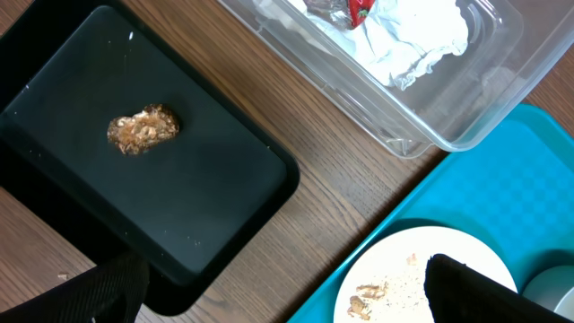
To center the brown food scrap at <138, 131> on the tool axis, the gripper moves 14.0cm left and 2.2cm down.
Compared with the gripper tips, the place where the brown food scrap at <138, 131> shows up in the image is higher.
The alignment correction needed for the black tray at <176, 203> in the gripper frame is 11.4cm left and 9.6cm down.
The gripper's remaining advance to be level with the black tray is 17.7cm.
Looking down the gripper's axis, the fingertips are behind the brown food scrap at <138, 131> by 18.6cm.
